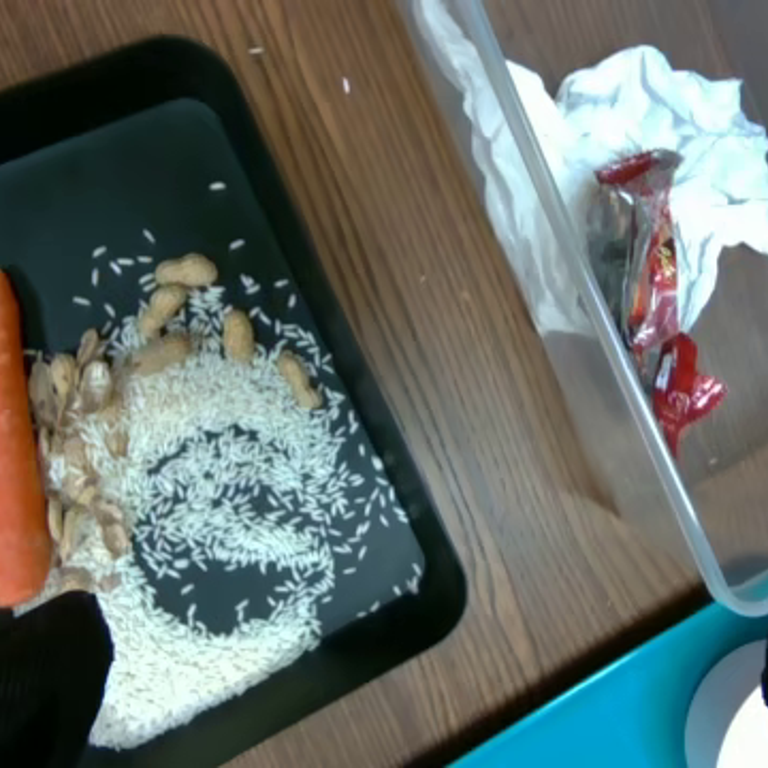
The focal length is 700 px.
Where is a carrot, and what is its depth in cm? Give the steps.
Position in the image: (7, 547)
Endpoints: (6, 280), (6, 606)
Size in pixels = 606 - 280 = 326 px
Real size ≈ 13.1 cm
Distance from the camera = focal length × real size / size in pixels = 700 × 13.1 / 326 = 28.1 cm
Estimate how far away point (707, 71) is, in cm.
36.2
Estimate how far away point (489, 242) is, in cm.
34.0
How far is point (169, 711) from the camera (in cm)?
31.0
